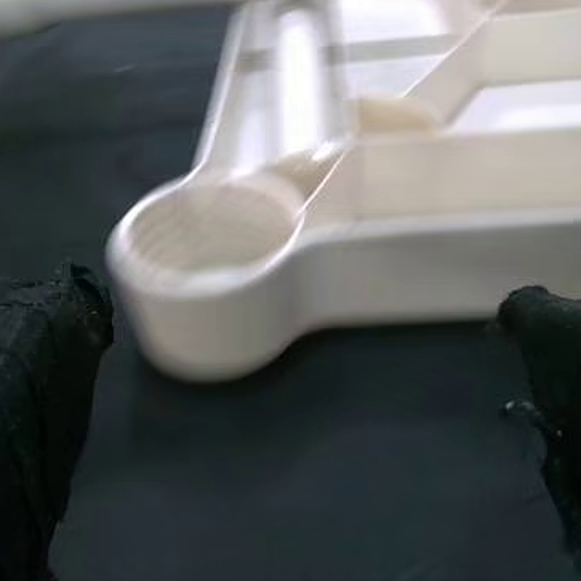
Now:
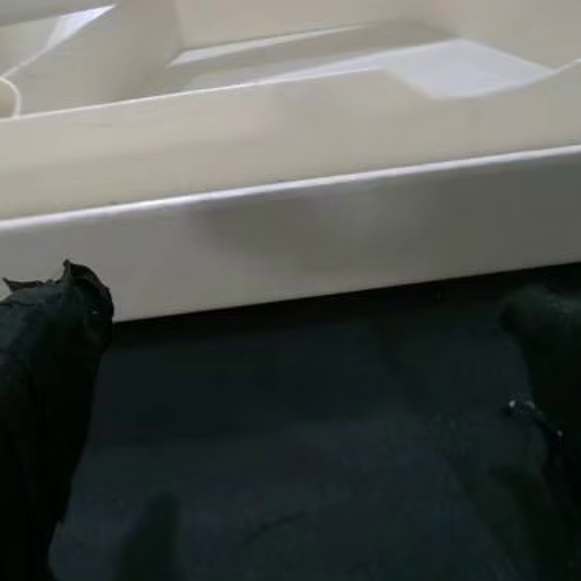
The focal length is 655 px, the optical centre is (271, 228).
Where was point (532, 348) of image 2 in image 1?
on the gripper
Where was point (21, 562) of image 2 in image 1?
on the gripper
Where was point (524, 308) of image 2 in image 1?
on the gripper
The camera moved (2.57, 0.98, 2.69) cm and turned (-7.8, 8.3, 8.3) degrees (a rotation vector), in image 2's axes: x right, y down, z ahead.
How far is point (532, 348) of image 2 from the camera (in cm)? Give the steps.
In image 1: it moves with the camera, so can't triangulate
Estimated depth: about 10.0 cm
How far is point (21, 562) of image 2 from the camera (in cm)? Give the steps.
In image 1: it moves with the camera, so can't triangulate
Estimated depth: about 7.0 cm
